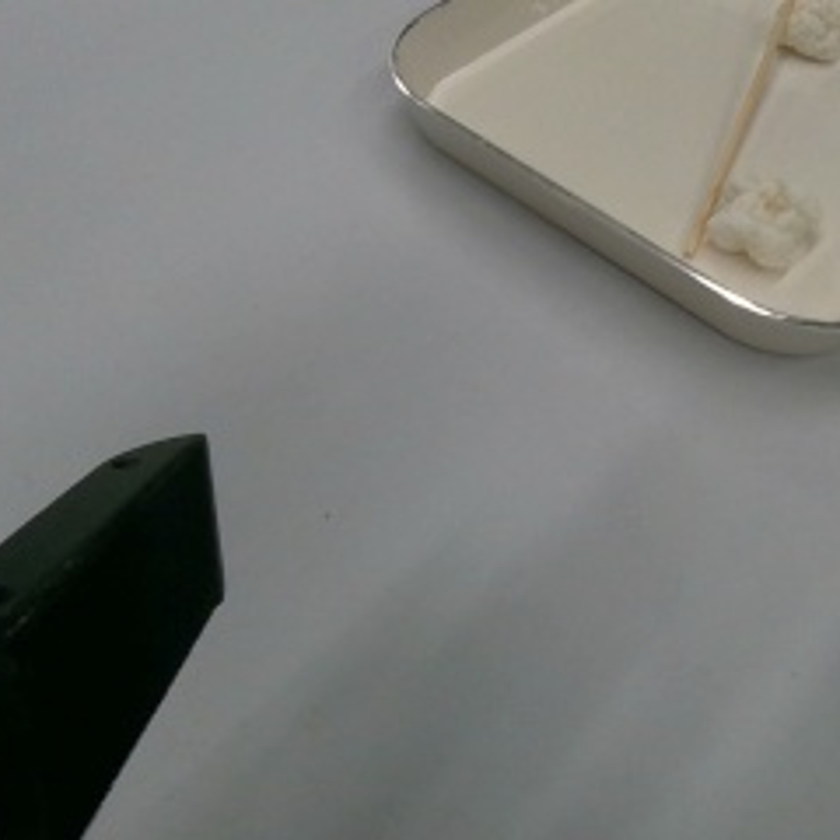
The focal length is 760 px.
Width across the white cotton wad at [764, 222], please.
[A] 4 centimeters
[B] 2 centimeters
[B]
Depth of the white cotton wad at [764, 222] from the viewer?
[A] 10 centimeters
[B] 32 centimeters
[C] 59 centimeters
[D] 18 centimeters
[D]
